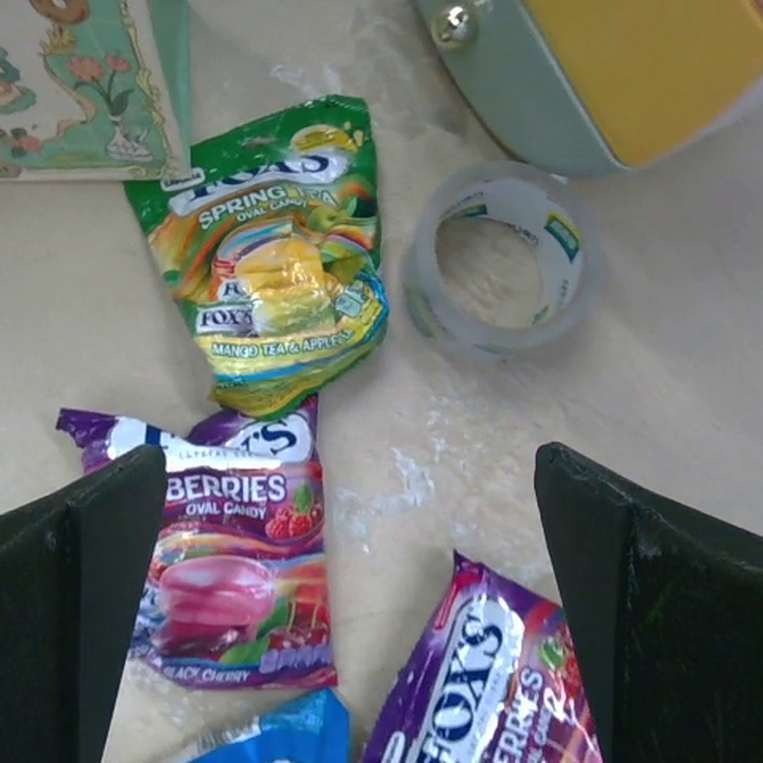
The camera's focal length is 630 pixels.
Robot, how far forward along the tool axis is the green snack packet at (264, 242) from your fingertips in cm?
=> 15.1cm.
Looking at this frame, should the TCP go left to align with the purple snack packet at (487, 690)? Yes or no?
=> No.
Do I correct left or right to get aligned with the green snack packet at (264, 242)?
=> Left.
